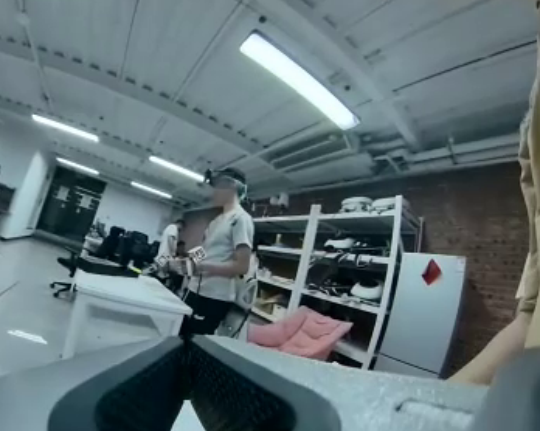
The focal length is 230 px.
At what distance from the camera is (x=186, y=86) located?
2660 millimetres

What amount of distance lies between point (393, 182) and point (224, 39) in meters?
2.757

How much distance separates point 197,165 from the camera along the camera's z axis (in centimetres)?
510.2

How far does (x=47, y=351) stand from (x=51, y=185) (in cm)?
476.4

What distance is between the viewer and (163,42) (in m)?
1.973

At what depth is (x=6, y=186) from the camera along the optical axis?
309.7 cm

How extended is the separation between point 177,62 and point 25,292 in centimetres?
351.6

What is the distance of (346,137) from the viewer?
9.351 feet

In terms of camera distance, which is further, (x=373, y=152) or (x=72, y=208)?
(x=72, y=208)

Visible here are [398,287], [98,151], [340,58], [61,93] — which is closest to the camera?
[340,58]

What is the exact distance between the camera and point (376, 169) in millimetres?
3278

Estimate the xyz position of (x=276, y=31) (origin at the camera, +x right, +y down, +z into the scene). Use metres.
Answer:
(0.159, -1.633, 1.861)

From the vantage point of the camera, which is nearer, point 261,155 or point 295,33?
point 295,33

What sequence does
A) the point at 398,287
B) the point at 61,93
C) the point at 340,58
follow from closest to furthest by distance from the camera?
the point at 340,58 < the point at 398,287 < the point at 61,93

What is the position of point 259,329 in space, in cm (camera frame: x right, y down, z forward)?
(-6.0, 116.9, 231.6)

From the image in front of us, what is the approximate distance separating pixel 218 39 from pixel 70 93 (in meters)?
2.900

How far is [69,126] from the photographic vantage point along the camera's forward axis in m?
3.058

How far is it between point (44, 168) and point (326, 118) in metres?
6.003

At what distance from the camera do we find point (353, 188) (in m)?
3.702

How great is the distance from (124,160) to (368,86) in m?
4.893

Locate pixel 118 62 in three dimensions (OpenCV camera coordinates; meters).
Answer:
(-1.745, -1.975, 2.214)

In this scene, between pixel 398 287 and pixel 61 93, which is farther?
pixel 61 93

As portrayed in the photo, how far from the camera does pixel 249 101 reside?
287.4 cm
